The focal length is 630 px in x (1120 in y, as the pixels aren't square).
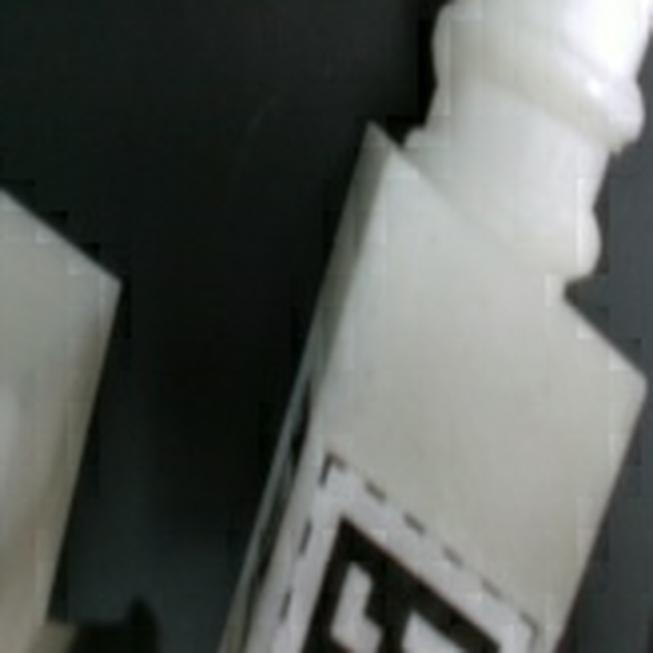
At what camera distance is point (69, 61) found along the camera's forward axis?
8.8cm

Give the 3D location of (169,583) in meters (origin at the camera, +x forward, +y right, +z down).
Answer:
(0.098, -0.024, 0.022)

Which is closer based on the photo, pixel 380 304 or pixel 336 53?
pixel 380 304

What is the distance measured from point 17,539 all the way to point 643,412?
8.8cm

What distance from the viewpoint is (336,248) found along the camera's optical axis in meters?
0.09

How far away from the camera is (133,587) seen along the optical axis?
0.10 m

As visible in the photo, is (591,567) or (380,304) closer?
(380,304)

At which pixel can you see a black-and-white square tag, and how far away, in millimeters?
(396, 651), 68 millimeters

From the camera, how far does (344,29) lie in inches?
3.47

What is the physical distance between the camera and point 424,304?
2.47 inches

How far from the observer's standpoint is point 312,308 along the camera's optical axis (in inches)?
3.65

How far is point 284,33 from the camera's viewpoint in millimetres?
88

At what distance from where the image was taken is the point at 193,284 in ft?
0.30

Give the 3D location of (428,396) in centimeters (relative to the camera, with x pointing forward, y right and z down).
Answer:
(6.4, 1.0, 0.4)

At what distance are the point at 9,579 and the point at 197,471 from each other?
0.089ft

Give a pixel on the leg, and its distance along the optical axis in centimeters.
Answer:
[447, 372], 6.4 centimeters

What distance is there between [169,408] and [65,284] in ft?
0.06
